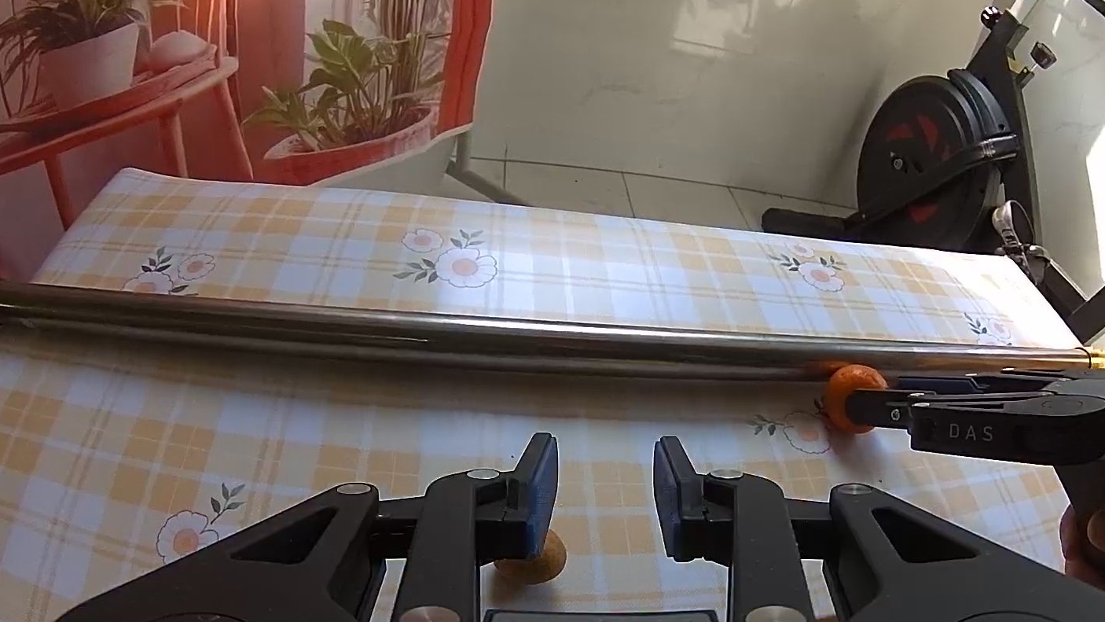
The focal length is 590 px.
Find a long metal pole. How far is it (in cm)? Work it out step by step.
Position in the image: (449, 340)
Edges: (560, 372), (564, 321)
Span in pixels = √((564 − 560)² + (372 − 321)²) = 51 px
Physical span ≈ 2.6 cm
Distance from the camera = focal length × physical span ÷ span in pixels = 590 × 2.6 ÷ 51 = 30.1 cm
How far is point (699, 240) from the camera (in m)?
0.450
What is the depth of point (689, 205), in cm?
145.7
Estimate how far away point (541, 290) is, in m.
0.364
